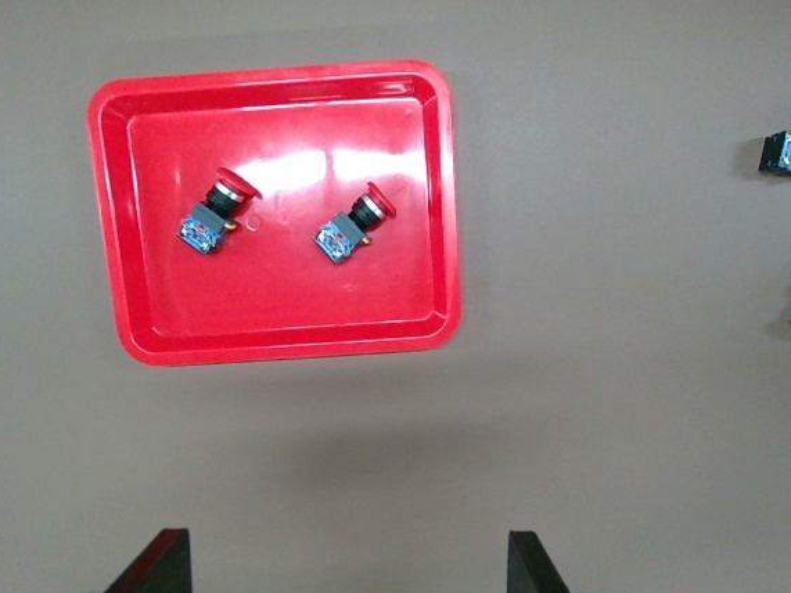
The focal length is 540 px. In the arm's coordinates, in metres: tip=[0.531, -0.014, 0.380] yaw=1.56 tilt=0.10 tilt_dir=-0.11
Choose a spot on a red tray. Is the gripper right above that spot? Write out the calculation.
Red tray: at (308, 132)
Going straight down, the gripper lands at: (378, 330)
Offset right in the image ~ -0.062 m
Offset up in the image ~ 0.190 m
Image right, in the arm's axes = (cos(yaw), sin(yaw)) = (cos(1.56), sin(1.56)) = (0.011, 1.000)
Image up, in the arm's axes = (-sin(yaw), cos(yaw)) = (-1.000, 0.011)
Move = offset right * image right + offset up * image up = -0.062 * (0.011, 1.000) + 0.190 * (-1.000, 0.011) = (-0.191, -0.060) m
Target = tip + move = (0.531, -0.014) + (-0.191, -0.060) = (0.340, -0.074) m
Distance to move = sqrt((-0.191)**2 + (-0.060)**2) = 0.200 m
Lined up (within 0.02 m)? 0.200 >= 0.02, so no
